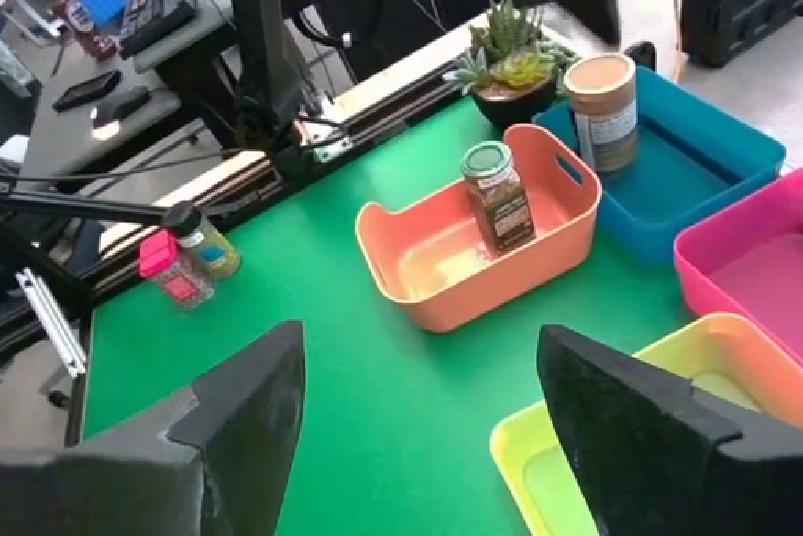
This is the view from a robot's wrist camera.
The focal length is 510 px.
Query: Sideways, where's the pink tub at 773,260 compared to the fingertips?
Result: About 306 millimetres to the right, I think.
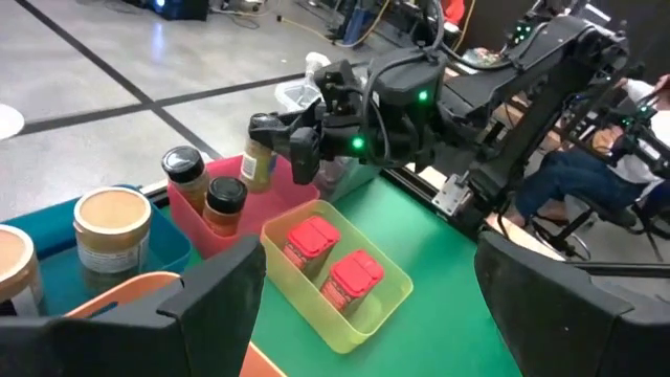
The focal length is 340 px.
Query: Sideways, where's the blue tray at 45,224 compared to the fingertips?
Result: About 311 millimetres to the left, I think.
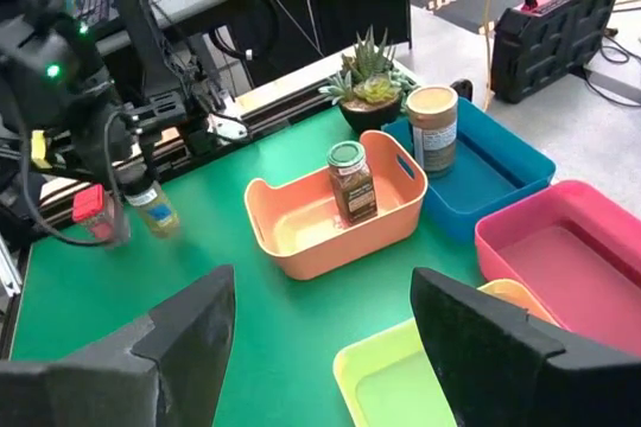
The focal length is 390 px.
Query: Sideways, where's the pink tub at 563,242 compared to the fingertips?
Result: About 291 millimetres to the right, I think.
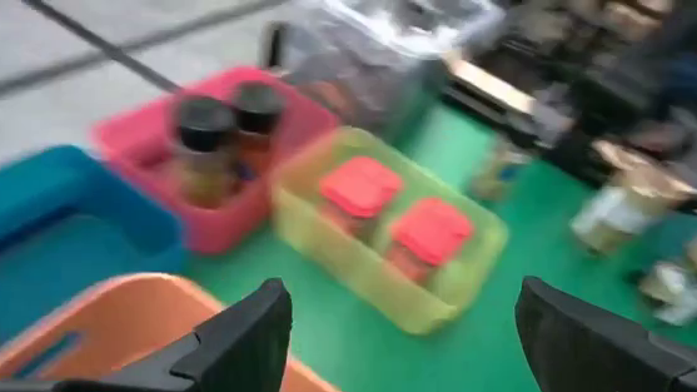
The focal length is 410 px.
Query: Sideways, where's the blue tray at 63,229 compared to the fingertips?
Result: About 250 millimetres to the left, I think.
